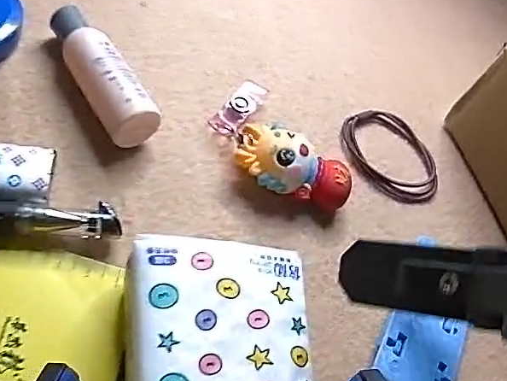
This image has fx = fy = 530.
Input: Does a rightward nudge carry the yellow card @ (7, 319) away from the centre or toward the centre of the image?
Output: toward the centre
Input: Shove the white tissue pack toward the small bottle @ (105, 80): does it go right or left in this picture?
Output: left
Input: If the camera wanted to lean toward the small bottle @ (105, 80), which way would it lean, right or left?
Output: left
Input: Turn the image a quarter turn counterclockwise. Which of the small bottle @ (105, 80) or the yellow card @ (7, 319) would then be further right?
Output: the yellow card
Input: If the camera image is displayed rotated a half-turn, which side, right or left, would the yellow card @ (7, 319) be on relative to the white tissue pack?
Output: right
